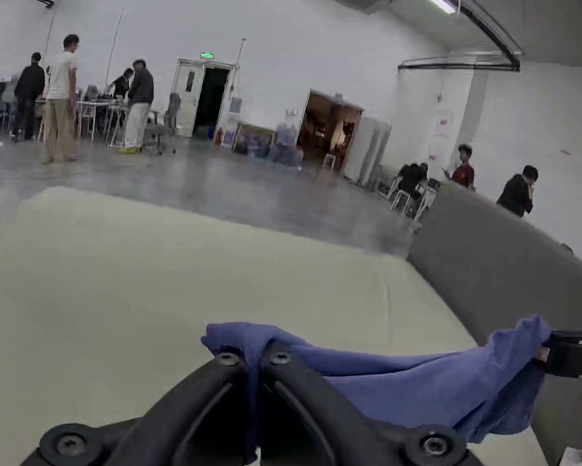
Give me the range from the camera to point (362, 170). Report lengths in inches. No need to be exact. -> It's roughly 248 in from the lens.
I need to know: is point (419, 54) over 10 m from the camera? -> no
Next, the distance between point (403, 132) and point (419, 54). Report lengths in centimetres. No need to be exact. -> Around 259 cm.
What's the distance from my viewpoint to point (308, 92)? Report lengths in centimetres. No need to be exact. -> Estimated at 607 cm.
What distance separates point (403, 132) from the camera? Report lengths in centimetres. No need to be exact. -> Its depth is about 700 cm.
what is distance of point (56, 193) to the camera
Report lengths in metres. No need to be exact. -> Roughly 0.86 m from the viewpoint.
